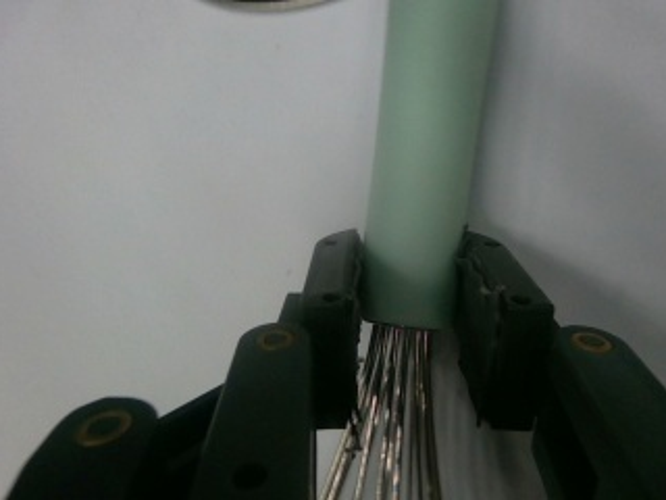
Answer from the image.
Question: Farther one, pixel (394, 392) or pixel (75, 40)?
Answer: Pixel (75, 40).

Question: Could you work out the distance between pixel (75, 40) and pixel (548, 455)? Round it.
Answer: 8 inches.

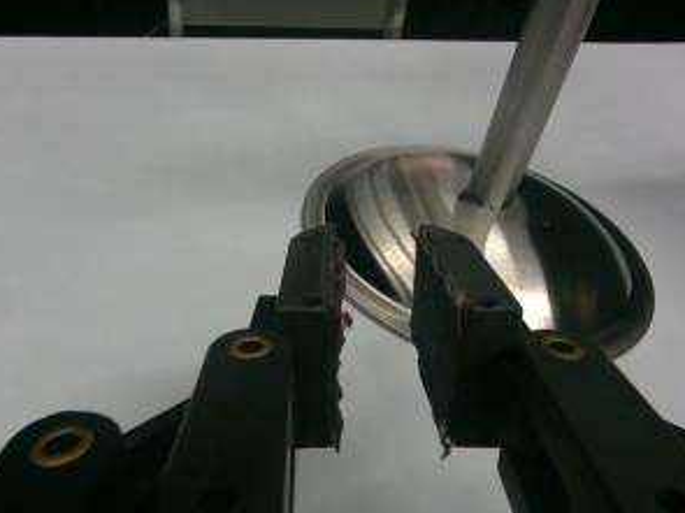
Question: Farther one, pixel (426, 247) or pixel (514, 453)?
Answer: Pixel (426, 247).

Question: Could you work out the distance between pixel (177, 3) and pixel (639, 68)? Round it.
Answer: 52 inches.

